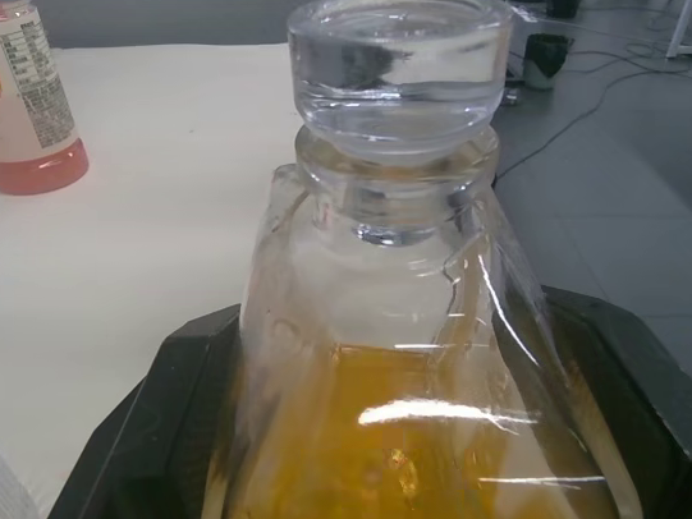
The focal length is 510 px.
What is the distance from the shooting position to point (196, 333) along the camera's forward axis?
0.077m

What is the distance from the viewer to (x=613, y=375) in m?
0.067

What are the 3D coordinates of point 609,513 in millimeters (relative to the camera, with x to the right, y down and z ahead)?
(33, 32, 63)

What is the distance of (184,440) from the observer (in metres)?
0.062

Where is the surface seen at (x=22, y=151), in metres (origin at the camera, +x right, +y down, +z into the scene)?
(-0.202, -0.068, 0.311)

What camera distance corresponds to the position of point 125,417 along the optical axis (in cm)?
6.4

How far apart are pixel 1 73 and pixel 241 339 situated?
0.303 metres

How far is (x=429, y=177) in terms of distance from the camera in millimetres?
76

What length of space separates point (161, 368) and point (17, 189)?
1.054ft

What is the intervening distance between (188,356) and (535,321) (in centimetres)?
5.2

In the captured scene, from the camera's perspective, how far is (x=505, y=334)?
0.249 ft

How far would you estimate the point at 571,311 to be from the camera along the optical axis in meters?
0.078

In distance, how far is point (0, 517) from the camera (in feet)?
0.457

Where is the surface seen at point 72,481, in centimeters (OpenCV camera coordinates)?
(-3.3, 2.7, 6.0)

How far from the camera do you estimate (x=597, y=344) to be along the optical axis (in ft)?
0.233
